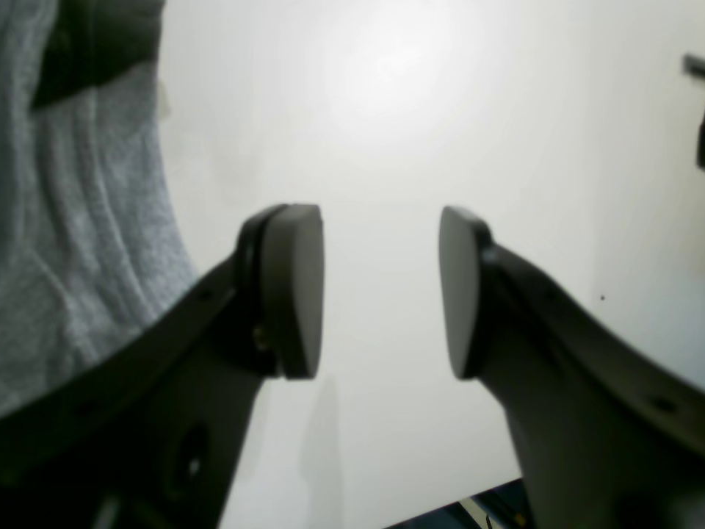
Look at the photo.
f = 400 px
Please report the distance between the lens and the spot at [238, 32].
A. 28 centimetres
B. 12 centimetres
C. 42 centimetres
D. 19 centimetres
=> D
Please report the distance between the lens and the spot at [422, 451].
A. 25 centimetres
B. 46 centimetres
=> A
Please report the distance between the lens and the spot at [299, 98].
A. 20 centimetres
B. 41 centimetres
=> A
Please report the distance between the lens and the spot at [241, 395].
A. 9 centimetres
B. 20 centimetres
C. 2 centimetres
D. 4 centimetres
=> A
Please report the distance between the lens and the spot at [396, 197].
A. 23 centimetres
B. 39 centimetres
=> A
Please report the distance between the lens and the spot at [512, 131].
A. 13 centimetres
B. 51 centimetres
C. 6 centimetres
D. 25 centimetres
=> D
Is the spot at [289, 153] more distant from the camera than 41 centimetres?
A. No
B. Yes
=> A
